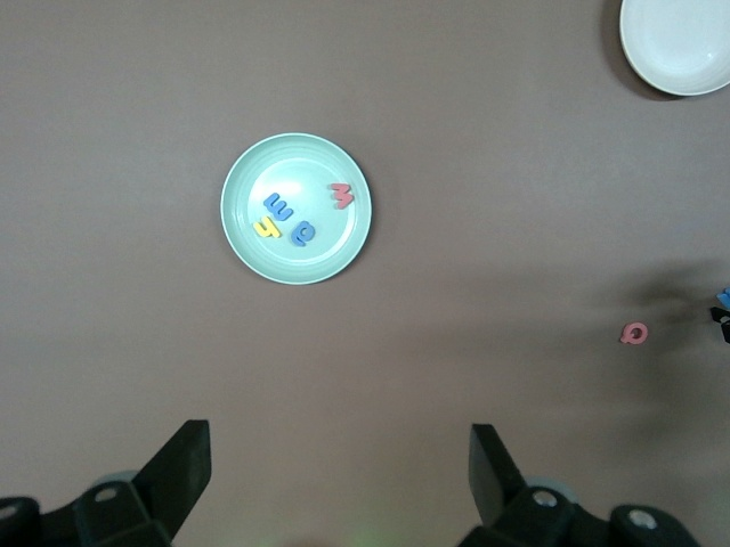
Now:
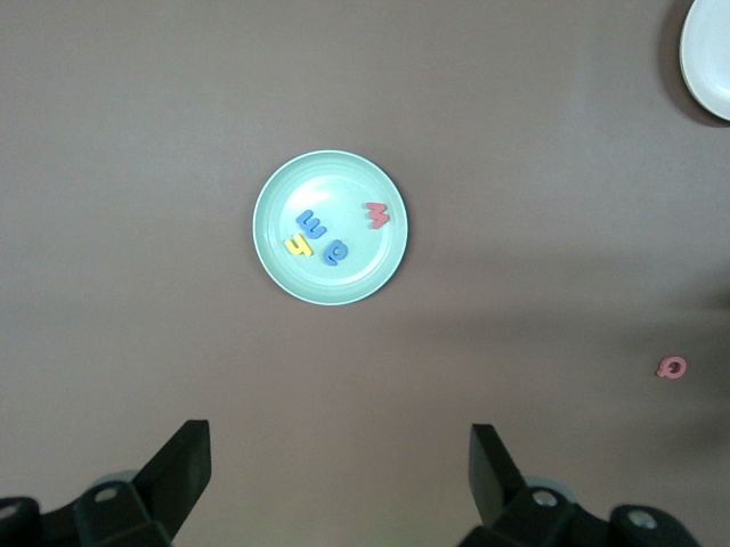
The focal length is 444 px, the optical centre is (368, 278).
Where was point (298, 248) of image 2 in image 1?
[266, 231]
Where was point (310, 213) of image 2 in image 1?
[277, 196]
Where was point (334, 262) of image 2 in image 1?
[302, 243]
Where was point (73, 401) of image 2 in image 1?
[49, 393]
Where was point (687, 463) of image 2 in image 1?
[654, 426]
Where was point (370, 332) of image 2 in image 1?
[340, 310]
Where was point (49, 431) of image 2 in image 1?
[25, 425]
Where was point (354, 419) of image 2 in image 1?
[329, 399]
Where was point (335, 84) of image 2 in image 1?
[296, 71]
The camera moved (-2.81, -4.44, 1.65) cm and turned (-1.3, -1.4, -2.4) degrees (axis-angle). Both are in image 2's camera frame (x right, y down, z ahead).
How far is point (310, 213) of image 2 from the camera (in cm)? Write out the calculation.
Match in image 1: (277, 196)
Lens distortion: small
Without the rotation = (277, 196) rotated by (1.3, 1.4, 2.4) degrees = (292, 182)
Parallax in y = 182 - 213 = -31 px
Pixels from centre = 182 - 278 = -96 px
Depth = (focal length * move down - pixels from centre * move ahead) / parallax = (444 * (-4.44) - (-96) * 1.65) / (-31) = (-1971.36 - (-158.4)) / (-31) = -1812.96 / (-31) = 58.5 cm
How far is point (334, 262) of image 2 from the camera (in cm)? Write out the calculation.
Match in image 1: (302, 243)
Lens distortion: small
Without the rotation = (302, 243) rotated by (1.3, 1.4, 2.4) degrees = (315, 230)
Parallax in y = 230 - 262 = -32 px
Pixels from centre = 230 - 278 = -48 px
Depth = (focal length * move down - pixels from centre * move ahead) / parallax = (444 * (-4.44) - (-48) * 1.65) / (-32) = (-1971.36 - (-79.2)) / (-32) = -1892.16 / (-32) = 59.1 cm
